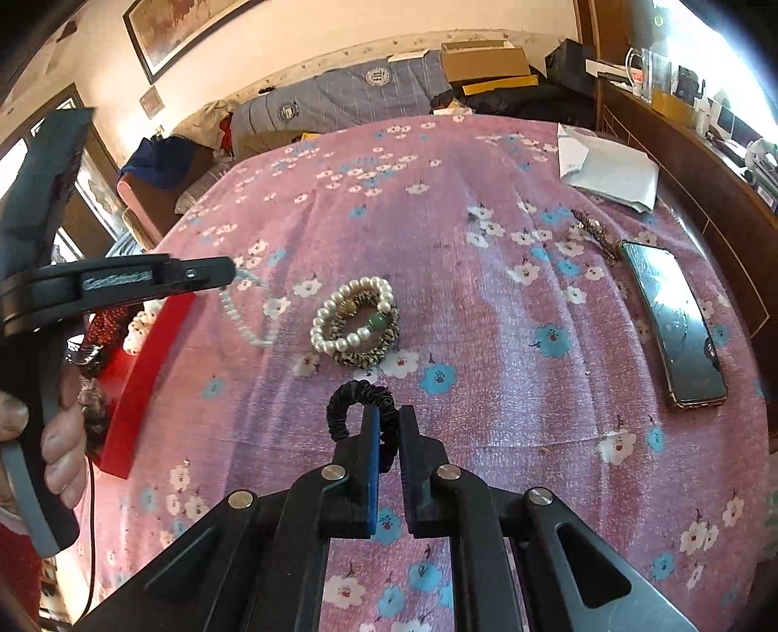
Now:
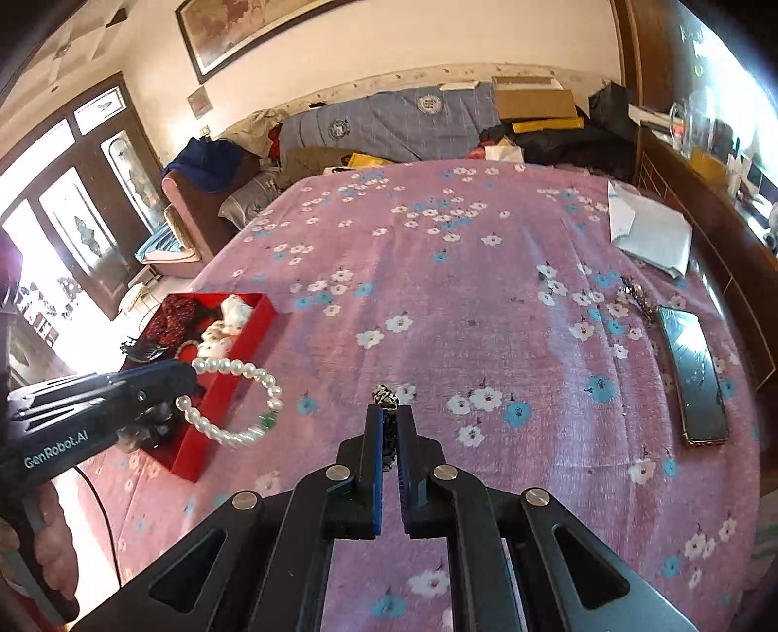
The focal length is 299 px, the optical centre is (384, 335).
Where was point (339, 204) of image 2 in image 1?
[268, 179]
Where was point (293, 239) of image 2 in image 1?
[220, 220]
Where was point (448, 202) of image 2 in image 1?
[376, 160]
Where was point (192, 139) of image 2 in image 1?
[144, 139]
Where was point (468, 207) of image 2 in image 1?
[396, 161]
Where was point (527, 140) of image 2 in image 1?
[478, 101]
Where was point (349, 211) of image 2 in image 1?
[276, 184]
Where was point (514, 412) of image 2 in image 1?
[433, 378]
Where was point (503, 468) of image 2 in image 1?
hidden
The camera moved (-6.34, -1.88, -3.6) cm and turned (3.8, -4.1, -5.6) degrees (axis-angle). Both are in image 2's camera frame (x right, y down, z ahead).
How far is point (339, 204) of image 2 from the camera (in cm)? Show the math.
Same point in image 1: (268, 179)
Lens distortion: too large to triangulate
Depth by eye: about 52.9 cm
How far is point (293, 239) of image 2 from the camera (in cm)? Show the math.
Same point in image 1: (220, 220)
Lens distortion: too large to triangulate
Depth by eye: about 48.0 cm
